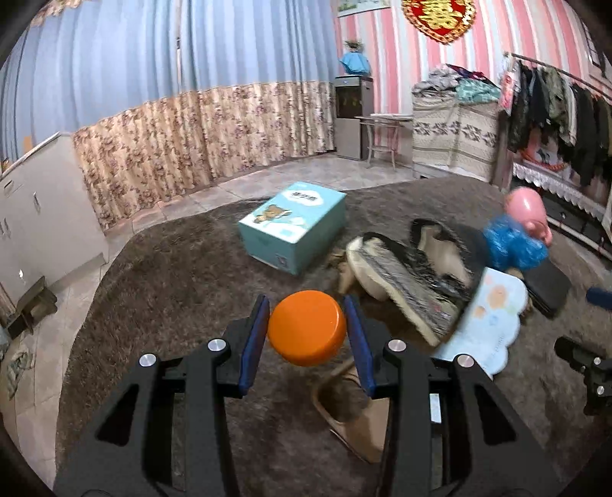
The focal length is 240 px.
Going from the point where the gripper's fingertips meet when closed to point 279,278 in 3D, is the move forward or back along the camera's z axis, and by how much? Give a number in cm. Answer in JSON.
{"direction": "forward", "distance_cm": 9.8}

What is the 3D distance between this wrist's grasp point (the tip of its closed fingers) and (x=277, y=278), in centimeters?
10.3

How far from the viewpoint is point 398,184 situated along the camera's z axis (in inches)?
15.18

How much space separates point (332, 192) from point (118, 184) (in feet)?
6.759

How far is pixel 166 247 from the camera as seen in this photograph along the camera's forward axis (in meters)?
0.278

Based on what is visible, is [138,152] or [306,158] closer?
[138,152]

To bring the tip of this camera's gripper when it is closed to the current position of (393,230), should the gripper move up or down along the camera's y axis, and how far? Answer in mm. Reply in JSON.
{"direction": "up", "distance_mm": 50}

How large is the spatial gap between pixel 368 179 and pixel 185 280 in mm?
2014

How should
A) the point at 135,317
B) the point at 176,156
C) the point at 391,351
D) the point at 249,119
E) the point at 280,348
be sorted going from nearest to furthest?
the point at 391,351 < the point at 280,348 < the point at 135,317 < the point at 176,156 < the point at 249,119

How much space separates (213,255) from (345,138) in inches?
106.29

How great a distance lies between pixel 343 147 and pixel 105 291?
2.828 m

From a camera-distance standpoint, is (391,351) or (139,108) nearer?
(391,351)

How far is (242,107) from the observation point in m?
1.976

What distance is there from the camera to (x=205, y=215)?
1.126 feet

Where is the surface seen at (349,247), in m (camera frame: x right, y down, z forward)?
(0.034, 0.003, 0.178)

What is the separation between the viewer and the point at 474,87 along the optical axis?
1.181m

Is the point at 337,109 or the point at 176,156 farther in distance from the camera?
the point at 337,109

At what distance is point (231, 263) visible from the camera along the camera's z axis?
0.248 m

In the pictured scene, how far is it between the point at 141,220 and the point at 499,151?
3.078m

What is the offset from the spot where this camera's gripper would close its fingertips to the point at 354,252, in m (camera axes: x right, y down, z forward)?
(0.036, -0.028, 0.040)

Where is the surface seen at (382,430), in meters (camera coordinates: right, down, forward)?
(0.047, 0.114, 0.105)

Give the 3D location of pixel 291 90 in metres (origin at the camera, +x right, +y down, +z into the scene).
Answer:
(-0.154, -1.660, 2.186)

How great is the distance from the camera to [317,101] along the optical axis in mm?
2414

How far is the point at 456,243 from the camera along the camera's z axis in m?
0.158

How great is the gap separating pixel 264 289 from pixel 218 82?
7.376 feet

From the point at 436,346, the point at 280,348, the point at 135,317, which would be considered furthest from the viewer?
the point at 135,317

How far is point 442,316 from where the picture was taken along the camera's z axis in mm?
134
